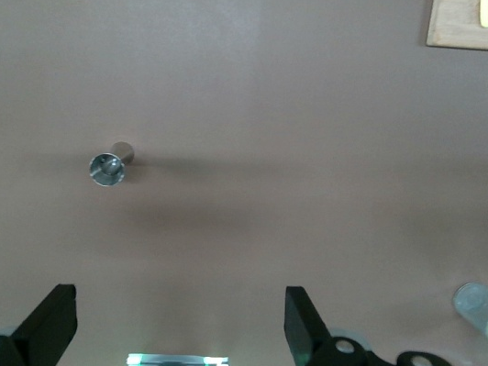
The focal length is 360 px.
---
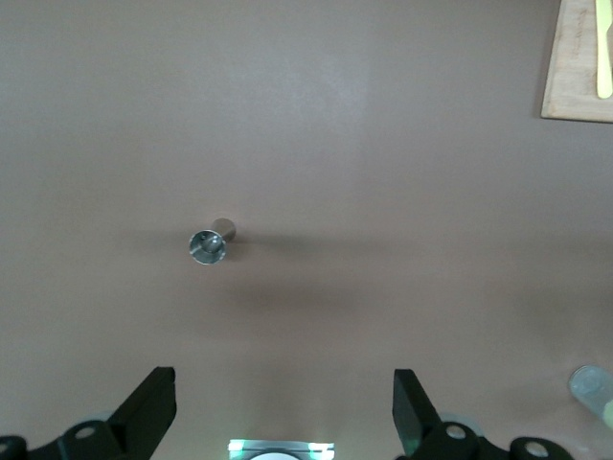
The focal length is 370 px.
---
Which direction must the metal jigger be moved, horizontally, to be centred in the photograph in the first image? Right.
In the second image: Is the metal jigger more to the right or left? Left.
